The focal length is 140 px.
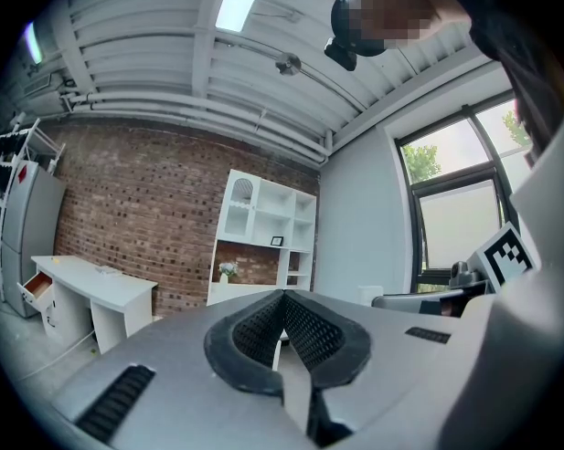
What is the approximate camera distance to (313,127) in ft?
5.565

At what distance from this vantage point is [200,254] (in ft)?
4.107

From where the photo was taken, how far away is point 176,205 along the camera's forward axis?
1.191 meters

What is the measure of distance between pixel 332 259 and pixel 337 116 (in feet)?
6.189

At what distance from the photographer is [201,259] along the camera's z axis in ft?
4.097

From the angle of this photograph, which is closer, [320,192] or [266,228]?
[266,228]

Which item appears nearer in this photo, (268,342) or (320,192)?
(268,342)

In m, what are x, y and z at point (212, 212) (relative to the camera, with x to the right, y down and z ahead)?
(-0.729, -0.132, 1.354)

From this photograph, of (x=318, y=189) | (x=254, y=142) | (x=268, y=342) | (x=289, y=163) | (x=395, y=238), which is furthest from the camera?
(x=318, y=189)

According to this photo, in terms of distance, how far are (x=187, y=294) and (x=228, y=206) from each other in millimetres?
974

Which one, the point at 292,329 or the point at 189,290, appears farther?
the point at 189,290

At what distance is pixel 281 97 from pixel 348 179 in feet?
4.329

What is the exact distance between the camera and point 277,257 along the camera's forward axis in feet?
5.330

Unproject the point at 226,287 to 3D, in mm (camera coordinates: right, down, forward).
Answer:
(-509, 580, 1153)

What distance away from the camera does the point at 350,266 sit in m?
1.408

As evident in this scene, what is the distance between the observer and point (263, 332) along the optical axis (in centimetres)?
7.8

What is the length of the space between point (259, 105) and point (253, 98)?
11.8 cm

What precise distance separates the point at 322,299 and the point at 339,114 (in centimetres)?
210.7

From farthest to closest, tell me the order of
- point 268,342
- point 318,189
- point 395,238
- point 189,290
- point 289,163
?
point 318,189 → point 289,163 → point 189,290 → point 395,238 → point 268,342

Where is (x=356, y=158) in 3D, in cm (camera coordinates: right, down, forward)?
(95.4, -84.7, 151.7)

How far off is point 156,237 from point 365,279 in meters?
2.100

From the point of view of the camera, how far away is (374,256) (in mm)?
1188

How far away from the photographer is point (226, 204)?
1.128 metres
